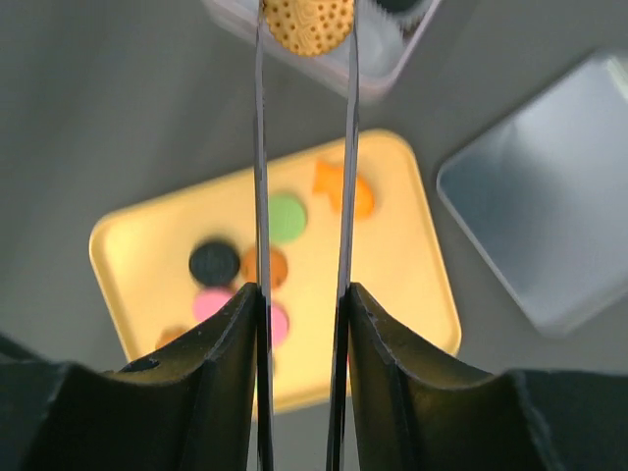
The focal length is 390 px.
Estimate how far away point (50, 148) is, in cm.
35.4
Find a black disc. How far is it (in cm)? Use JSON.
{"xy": [214, 260], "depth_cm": 34.5}
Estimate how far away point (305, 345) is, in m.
0.364
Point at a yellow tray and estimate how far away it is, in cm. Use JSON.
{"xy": [142, 244], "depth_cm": 35.9}
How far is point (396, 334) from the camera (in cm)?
9.5
